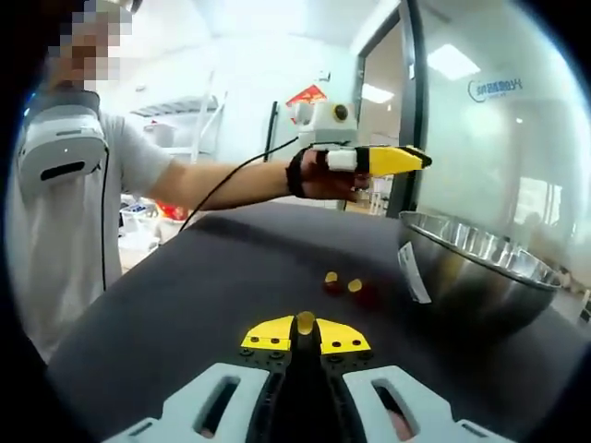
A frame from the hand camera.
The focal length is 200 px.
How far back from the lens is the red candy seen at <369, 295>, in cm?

About 18.8 centimetres from the camera.

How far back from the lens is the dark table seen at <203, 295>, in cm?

About 14.8 centimetres from the camera.

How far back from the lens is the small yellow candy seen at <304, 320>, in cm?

About 11.0 centimetres from the camera.

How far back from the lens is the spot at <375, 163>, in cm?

About 17.4 centimetres from the camera.

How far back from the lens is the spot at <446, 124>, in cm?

About 52.9 centimetres from the camera.

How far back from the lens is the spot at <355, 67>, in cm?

About 139.1 centimetres from the camera.

